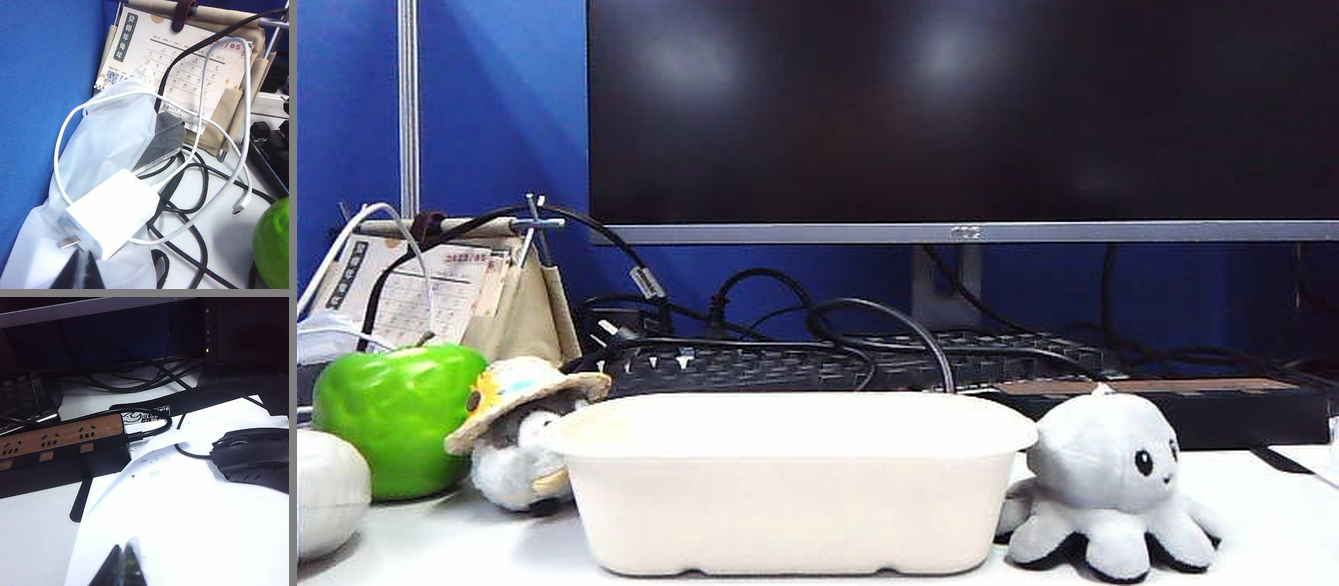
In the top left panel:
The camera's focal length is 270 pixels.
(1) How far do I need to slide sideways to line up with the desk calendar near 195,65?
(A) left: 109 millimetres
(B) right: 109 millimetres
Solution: (B) right: 109 millimetres
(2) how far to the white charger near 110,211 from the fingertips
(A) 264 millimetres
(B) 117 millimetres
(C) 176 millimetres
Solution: (B) 117 millimetres
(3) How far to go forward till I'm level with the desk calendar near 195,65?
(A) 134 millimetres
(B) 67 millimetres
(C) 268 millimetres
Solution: (C) 268 millimetres
